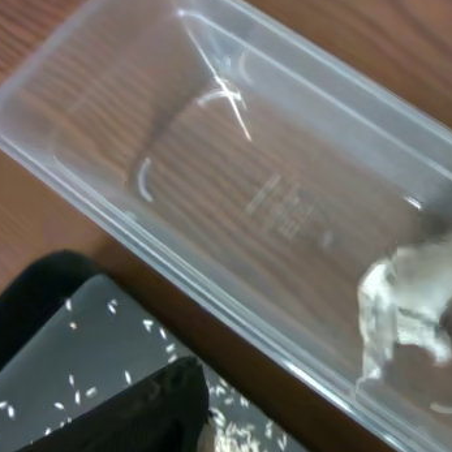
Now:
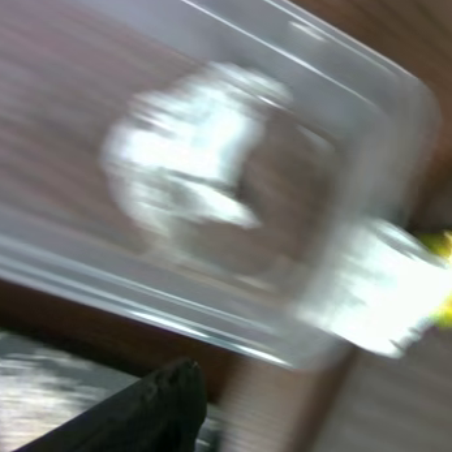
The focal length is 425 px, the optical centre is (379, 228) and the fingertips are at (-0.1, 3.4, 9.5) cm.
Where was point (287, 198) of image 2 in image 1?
out of view
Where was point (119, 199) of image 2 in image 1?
[356, 321]
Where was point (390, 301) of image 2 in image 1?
out of view
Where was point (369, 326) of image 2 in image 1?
out of view
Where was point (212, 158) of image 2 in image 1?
[430, 298]
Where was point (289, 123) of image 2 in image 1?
out of view
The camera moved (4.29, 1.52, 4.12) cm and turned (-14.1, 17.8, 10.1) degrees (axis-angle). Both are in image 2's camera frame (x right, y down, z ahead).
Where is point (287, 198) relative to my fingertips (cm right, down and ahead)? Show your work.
Same point in image 1: out of view, so can't triangulate
Depth ≈ 26.0 cm
Right of the camera = (x - centre x) * depth / focal length = (287 - 379) * 26.0 / 425 = -5.6 cm
Down from the camera = (y - centre y) * depth / focal length = (198 - 228) * 26.0 / 425 = -1.8 cm
From the fingertips = (right, down, depth) - fingertips = (-5.6, -1.8, 26.0) - (-0.1, 3.4, 9.5) = (-5.5, -5.2, 16.5) cm
Between the fingers? no
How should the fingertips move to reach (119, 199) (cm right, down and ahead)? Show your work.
Same point in image 1: (356, 321)
Lens distortion: small
Corrected for the turn = (356, 321) rotated by (14.1, -17.8, -10.1) degrees = (228, 232)
Shift in x = 228 - 119 = 109 px
Pixels from centre = 228 - 379 = -151 px
Depth = (focal length * move right - pixels from centre * move ahead) / shift = (425 * 4.29 - (-151) * 4.12) / 109 = (1823.25 - (-622.12)) / 109 = 2445.37 / 109 = 22.4 cm
Right of the camera ≈ -13.9 cm
Down from the camera ≈ -1.5 cm
From the fingertips = (right, down, depth) - fingertips = (-13.9, -1.5, 22.4) - (-0.1, 3.4, 9.5) = (-13.8, -4.9, 12.9) cm
Between the fingers? no
